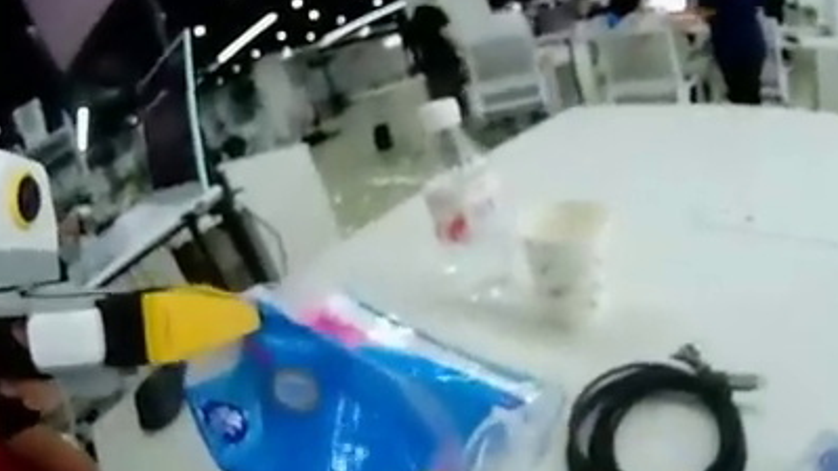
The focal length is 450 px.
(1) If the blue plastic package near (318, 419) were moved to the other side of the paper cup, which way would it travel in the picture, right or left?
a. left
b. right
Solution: b
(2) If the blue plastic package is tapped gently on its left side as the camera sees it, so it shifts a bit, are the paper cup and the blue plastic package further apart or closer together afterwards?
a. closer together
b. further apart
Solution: a
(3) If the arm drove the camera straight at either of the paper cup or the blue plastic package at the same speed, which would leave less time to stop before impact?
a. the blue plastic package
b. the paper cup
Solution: a
